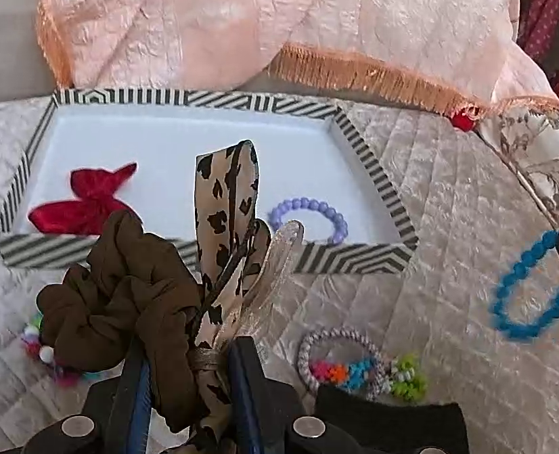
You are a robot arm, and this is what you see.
**Depth reading at the point at (108,210) in cm? Answer in JSON.**
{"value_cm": 29.8}

**Can you tell how far the point at (195,152) is from the camera in cm? Answer in JSON.**
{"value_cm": 41.2}

**I'd like the distance from the camera to the point at (116,307). Give it in cm. Answer in JSON.**
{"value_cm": 12.6}

**I need the actual distance from the point at (501,32) to the point at (195,152), not the on-screen one. Give it in cm. Answer in JSON.**
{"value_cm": 61.6}

